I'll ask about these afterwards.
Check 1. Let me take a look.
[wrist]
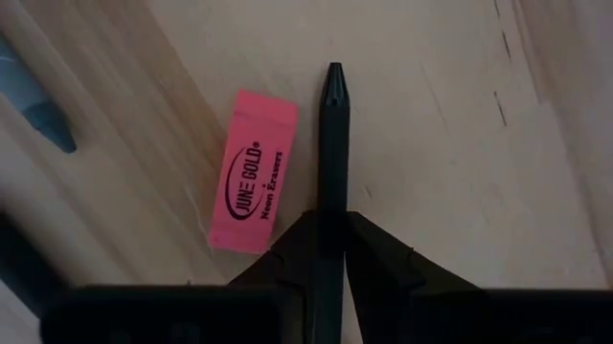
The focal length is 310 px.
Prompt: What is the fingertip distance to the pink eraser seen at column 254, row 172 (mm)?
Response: 40

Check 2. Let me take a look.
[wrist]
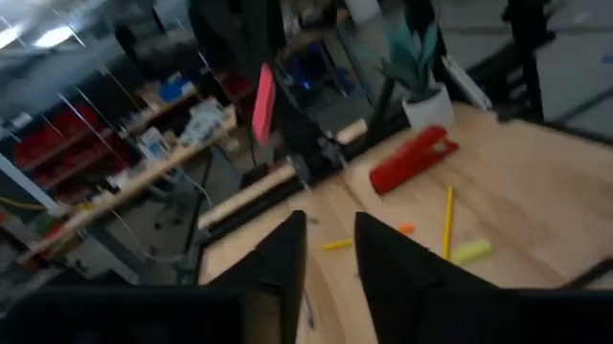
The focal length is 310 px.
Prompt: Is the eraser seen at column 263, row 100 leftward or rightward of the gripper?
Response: left

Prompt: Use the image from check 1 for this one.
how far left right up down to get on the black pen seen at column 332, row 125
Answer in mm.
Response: left 3 and up 38

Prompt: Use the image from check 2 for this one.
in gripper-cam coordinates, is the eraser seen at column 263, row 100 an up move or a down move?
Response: up

